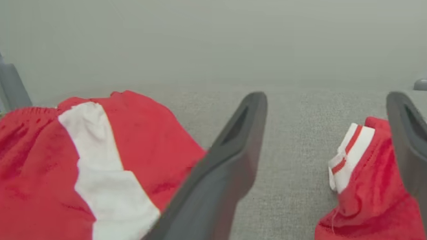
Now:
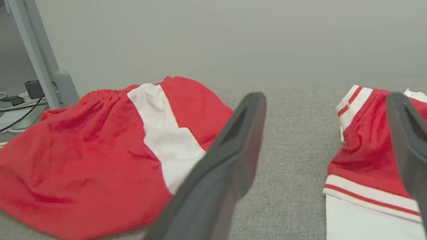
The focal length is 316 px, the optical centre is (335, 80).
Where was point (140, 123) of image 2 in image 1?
[74, 157]
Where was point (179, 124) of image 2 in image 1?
[123, 164]
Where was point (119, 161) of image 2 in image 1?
[42, 212]
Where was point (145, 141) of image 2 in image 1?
[77, 188]
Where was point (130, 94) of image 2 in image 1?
[62, 118]
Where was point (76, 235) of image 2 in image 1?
out of view
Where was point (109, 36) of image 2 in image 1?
[59, 23]
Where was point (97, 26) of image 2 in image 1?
[44, 11]
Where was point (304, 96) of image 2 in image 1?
[284, 116]
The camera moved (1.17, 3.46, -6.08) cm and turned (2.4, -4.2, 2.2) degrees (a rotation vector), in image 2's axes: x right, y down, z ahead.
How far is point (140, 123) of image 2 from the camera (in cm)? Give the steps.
Match in image 1: (74, 157)
Lens distortion: too large to triangulate
Estimated depth ≈ 31.3 cm
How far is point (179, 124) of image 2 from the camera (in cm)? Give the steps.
Match in image 1: (123, 164)
Lens distortion: small
Corrected for the turn = (123, 164) rotated by (-2.4, 4.2, -2.2) degrees = (156, 182)
Disparity in y = 182 − 124 = 58 px
Pixels from centre = 182 − 80 = 102 px
Depth = (focal length × move down − pixels from centre × move ahead) / disparity = (316 × 3.46 − 102 × (-6.08)) / 58 = (1093.36 − (-620.16)) / 58 = 1713.52 / 58 = 29.5 cm
